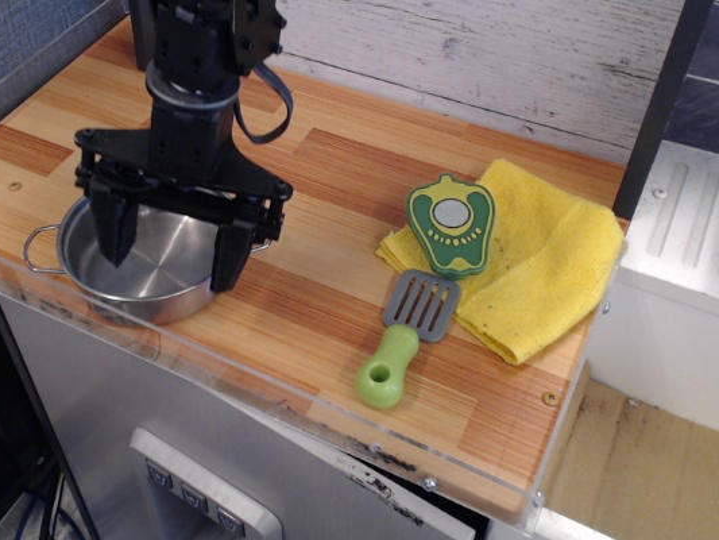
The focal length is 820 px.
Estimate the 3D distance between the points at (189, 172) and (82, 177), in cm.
5.8
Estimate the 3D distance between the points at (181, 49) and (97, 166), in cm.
9.1
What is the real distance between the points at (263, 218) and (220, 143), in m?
0.041
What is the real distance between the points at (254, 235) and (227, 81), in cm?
7.5
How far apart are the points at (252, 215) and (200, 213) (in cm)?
2.7
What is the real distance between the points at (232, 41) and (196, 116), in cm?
4.1
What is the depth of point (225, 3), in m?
0.330
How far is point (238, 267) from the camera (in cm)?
39.3
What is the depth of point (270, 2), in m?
0.326
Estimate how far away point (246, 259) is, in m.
0.390
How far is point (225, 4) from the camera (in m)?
0.329
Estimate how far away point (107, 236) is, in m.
0.398
